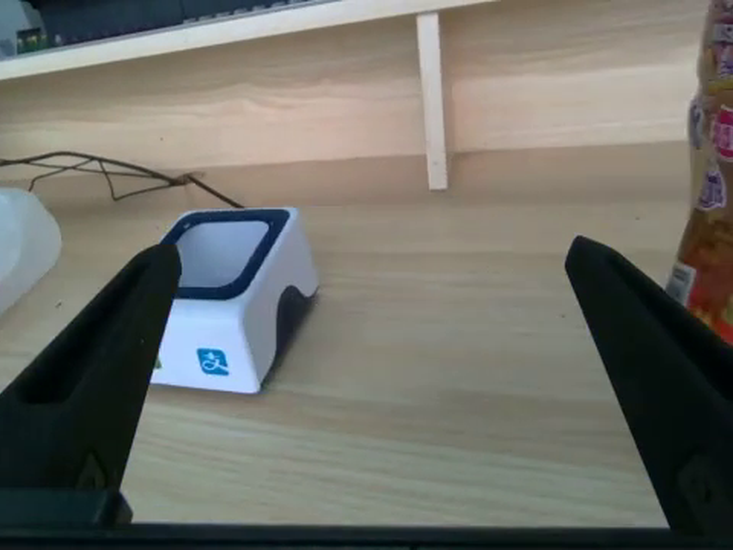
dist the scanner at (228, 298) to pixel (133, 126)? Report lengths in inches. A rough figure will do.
They're about 20 in apart.
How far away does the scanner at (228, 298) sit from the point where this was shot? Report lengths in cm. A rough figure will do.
Depth: 25 cm.
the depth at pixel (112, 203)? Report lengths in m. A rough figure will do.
The camera is 0.57 m from pixel (112, 203).
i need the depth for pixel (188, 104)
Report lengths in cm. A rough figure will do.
Roughly 59 cm.
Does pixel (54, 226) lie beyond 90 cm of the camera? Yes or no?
no
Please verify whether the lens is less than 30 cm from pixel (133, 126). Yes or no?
no
